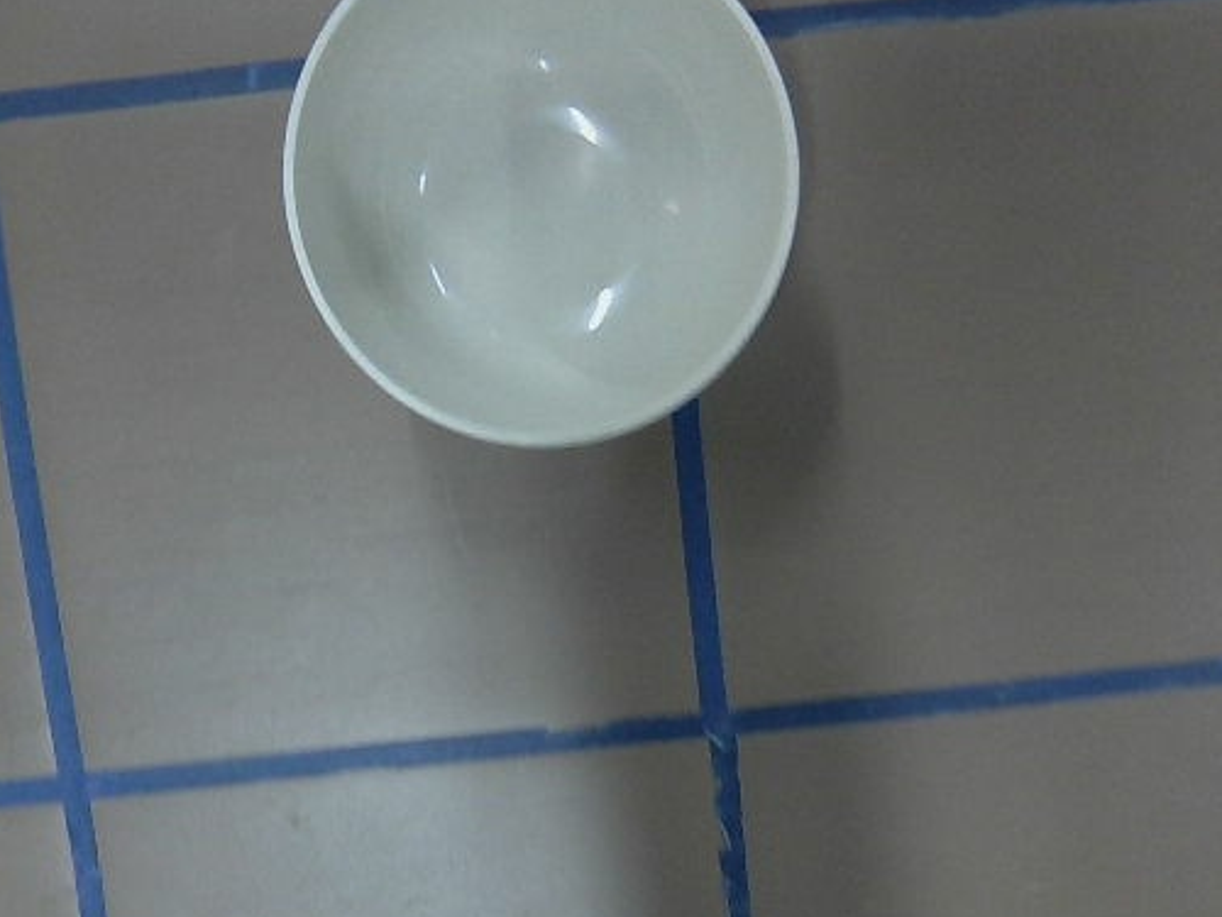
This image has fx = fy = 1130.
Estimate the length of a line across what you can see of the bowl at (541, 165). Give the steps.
Real size: about 14.8 cm
Edges: (287, 209), (795, 209)
Apparent size = 795 - 287 = 508 px
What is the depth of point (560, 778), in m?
0.422
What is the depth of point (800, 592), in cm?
41.4
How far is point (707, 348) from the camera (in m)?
0.344
